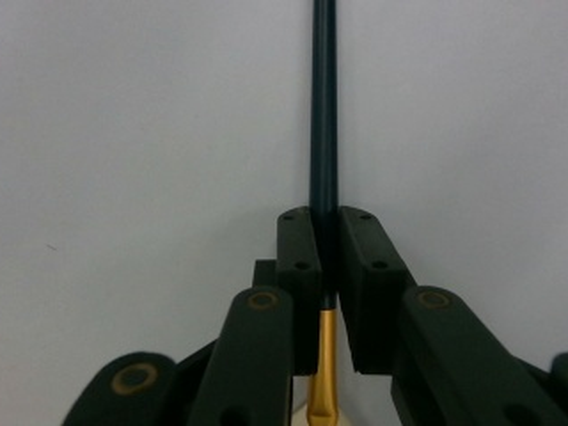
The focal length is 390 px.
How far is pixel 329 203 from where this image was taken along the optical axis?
9.8cm

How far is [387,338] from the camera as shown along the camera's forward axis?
7.5cm

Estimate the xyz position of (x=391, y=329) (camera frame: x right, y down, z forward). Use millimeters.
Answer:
(21, 23, 74)

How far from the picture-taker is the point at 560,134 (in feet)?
0.355

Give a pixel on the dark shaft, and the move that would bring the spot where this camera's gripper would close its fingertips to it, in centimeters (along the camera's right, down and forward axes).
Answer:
(323,98), offset (-0.2, -3.8, -1.1)

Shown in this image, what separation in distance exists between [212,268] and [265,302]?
49 millimetres

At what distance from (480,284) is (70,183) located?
12.1 centimetres

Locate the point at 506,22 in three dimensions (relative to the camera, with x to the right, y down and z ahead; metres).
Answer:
(0.062, -0.053, 0.105)

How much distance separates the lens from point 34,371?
113 millimetres

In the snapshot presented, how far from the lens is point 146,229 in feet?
0.359

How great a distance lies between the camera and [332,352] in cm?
9.7

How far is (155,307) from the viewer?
4.39 inches

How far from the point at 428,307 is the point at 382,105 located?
0.207 feet

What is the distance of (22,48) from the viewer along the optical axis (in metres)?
0.104

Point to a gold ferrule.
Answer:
(325, 364)

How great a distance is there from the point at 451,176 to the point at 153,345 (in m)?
0.099
